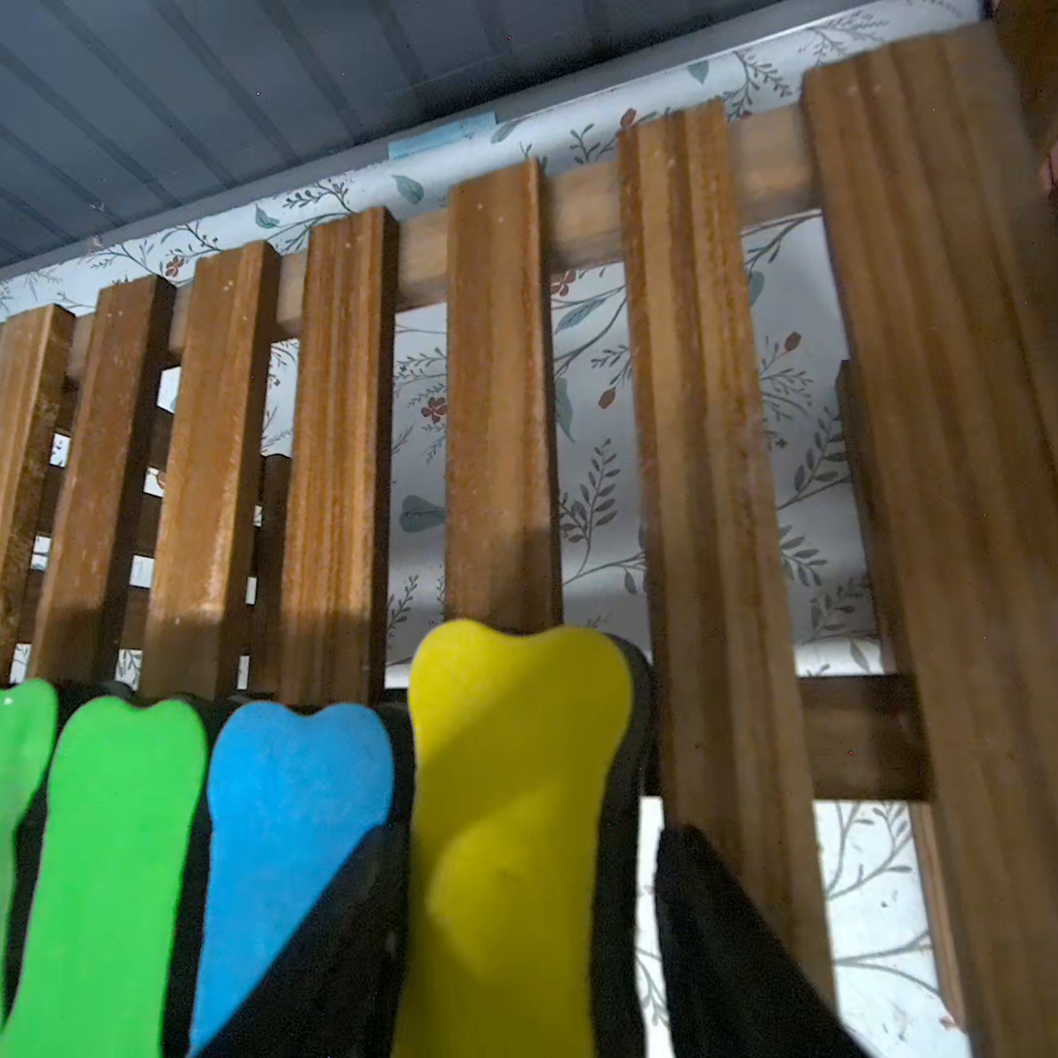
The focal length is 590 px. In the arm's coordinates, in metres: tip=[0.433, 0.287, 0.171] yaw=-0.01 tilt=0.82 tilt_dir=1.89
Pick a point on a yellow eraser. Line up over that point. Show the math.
Yellow eraser: at (507, 823)
Going straight down, the gripper lands at: (541, 857)
Offset right in the picture ≈ -0.001 m
Offset up in the picture ≈ 0.006 m
Picture right, in the arm's axes = (cos(yaw), sin(yaw)) = (cos(-0.01), sin(-0.01)) = (1.000, -0.010)
Picture up, in the arm's axes = (-sin(yaw), cos(yaw)) = (0.010, 1.000)
Move = offset right × picture right + offset up × picture up = -0.001 × (1.000, -0.010) + 0.006 × (0.010, 1.000) = (-0.001, 0.006) m
Target = tip + move = (0.433, 0.287) + (-0.001, 0.006) = (0.432, 0.293) m
Distance to move = √((-0.001)² + 0.006²) = 0.006 m
Lined up to begin with (within 0.02 m)? 0.006 < 0.02, so yes
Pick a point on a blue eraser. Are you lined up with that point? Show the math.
Blue eraser: at (287, 823)
Going straight down, the gripper lands at: (541, 857)
Offset right in the picture ≈ -0.043 m
Offset up in the picture ≈ 0.003 m
Picture right, in the arm's axes = (cos(yaw), sin(yaw)) = (cos(-0.01), sin(-0.01)) = (1.000, -0.010)
Picture up, in the arm's axes = (-sin(yaw), cos(yaw)) = (0.010, 1.000)
Move = offset right × picture right + offset up × picture up = -0.043 × (1.000, -0.010) + 0.003 × (0.010, 1.000) = (-0.043, 0.003) m
Target = tip + move = (0.433, 0.287) + (-0.043, 0.003) = (0.390, 0.290) m
Distance to move = √((-0.043)² + 0.003²) = 0.043 m
Lined up (within 0.02 m)? 0.043 ≥ 0.02, so no
